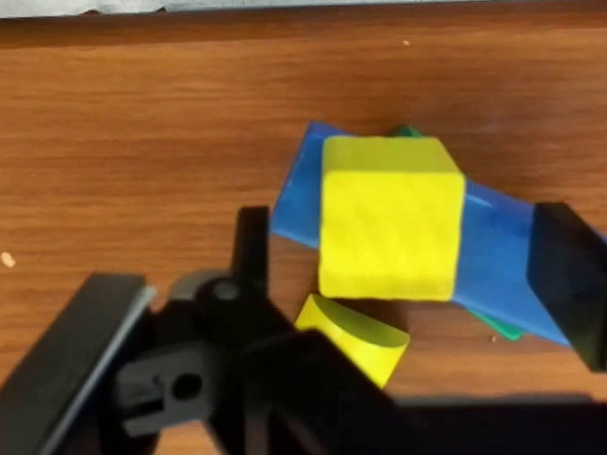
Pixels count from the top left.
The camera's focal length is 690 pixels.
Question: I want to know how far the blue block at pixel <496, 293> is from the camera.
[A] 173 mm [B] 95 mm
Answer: A

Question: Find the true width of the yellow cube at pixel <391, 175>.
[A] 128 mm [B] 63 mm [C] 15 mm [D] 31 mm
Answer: D

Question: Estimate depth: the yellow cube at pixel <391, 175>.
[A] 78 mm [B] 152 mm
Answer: B

